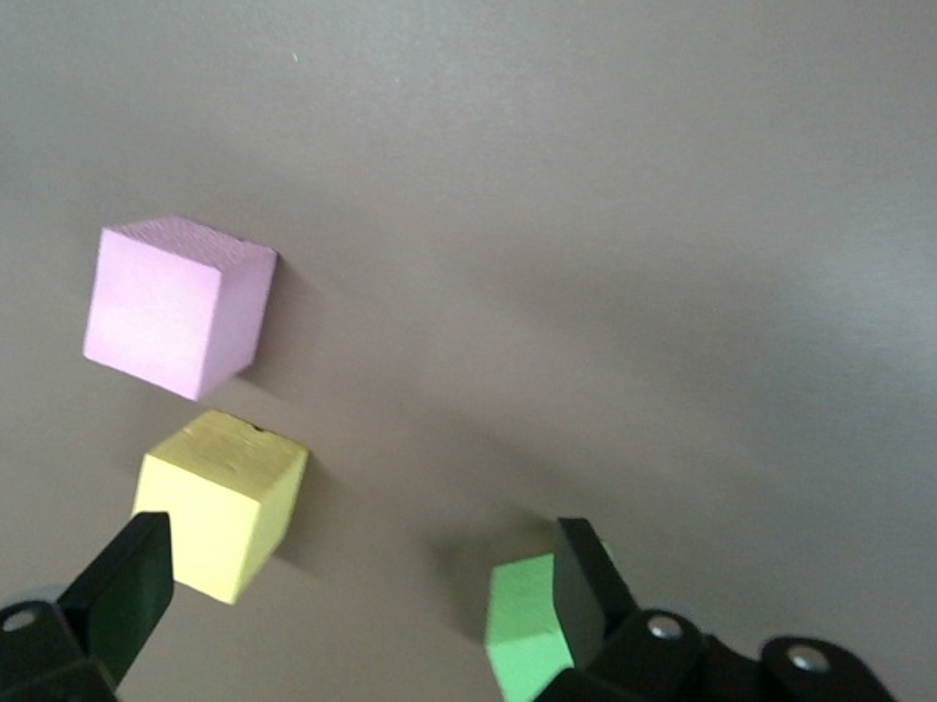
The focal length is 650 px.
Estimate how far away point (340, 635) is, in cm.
37.4
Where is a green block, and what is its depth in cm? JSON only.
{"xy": [521, 650], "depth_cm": 28.2}
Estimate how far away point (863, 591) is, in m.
0.31
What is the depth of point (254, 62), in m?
0.32
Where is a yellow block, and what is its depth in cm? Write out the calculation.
Location: (220, 501)
Edge pixels: (180, 581), (243, 422)
Size in pixels = sqrt((243 - 180)**2 + (581 - 422)**2) = 171 px
True size ~ 8.3 cm
Depth = focal length * true size / size in pixels = 650 * 8.3 / 171 = 31.5 cm
